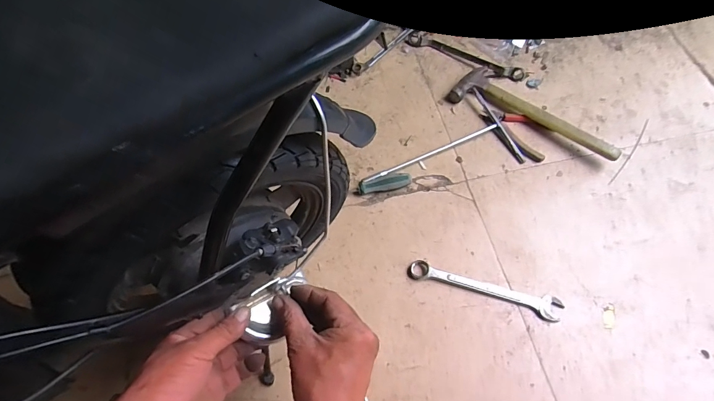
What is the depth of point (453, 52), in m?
0.815
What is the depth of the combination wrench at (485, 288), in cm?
60.7
